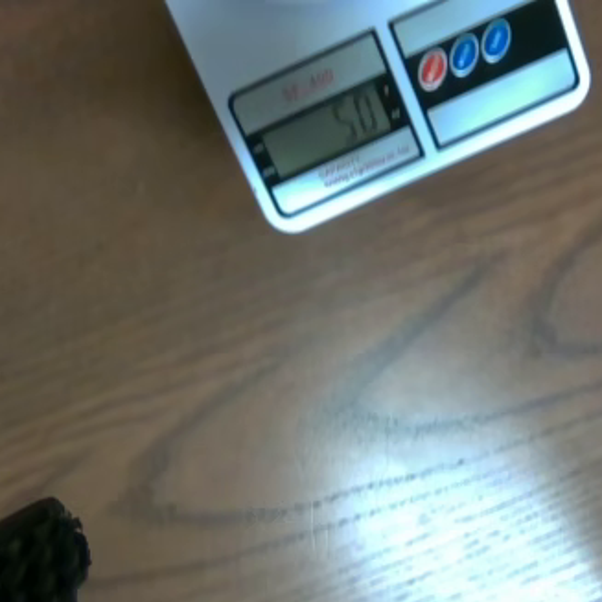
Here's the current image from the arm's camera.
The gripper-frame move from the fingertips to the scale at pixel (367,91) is 0 cm to the right, 5 cm up and 20 cm forward.
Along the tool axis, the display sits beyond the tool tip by 19 cm.
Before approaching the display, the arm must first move 0 cm to the left and 4 cm up.
